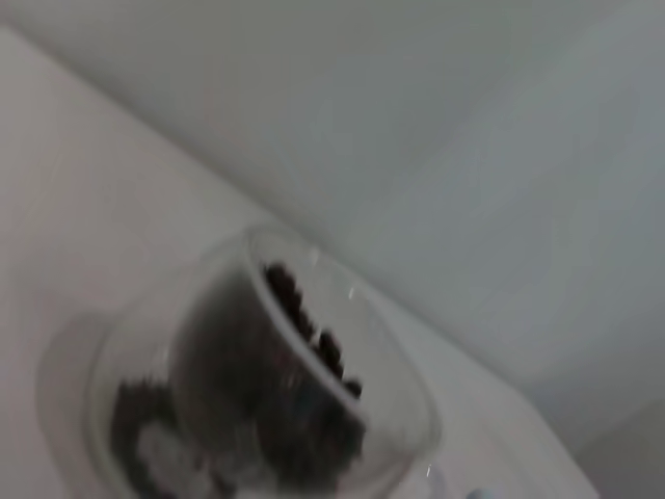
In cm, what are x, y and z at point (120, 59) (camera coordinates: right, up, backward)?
(-13.2, 12.4, -41.1)

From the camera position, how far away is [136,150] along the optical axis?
38.4 centimetres

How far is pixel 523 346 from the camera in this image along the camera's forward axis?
820 mm

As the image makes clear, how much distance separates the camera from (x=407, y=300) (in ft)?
2.219

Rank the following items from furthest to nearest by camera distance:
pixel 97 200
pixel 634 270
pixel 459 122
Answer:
pixel 634 270, pixel 459 122, pixel 97 200

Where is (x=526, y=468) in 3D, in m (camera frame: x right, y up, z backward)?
(0.204, -0.220, -0.649)

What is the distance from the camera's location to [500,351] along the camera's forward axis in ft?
2.649

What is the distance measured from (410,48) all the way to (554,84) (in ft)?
0.492

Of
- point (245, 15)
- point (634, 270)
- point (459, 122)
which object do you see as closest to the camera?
point (245, 15)

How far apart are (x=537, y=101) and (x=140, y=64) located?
1.090ft

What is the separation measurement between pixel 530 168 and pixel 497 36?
156 millimetres

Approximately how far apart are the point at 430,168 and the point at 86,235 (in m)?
0.350

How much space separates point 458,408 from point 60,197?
1.427 feet

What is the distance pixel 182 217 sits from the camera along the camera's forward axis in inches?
14.90

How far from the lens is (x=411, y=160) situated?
551 mm

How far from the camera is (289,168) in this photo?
0.515 meters

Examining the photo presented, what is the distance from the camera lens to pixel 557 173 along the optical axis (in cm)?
62.1

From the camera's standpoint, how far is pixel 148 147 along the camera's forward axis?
1.321 feet

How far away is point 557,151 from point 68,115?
17.36 inches

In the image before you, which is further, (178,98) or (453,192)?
(453,192)

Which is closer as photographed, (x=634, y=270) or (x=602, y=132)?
(x=602, y=132)

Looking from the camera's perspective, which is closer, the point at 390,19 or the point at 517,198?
the point at 390,19

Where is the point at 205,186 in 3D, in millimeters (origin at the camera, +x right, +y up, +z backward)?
(-84, 46, -442)
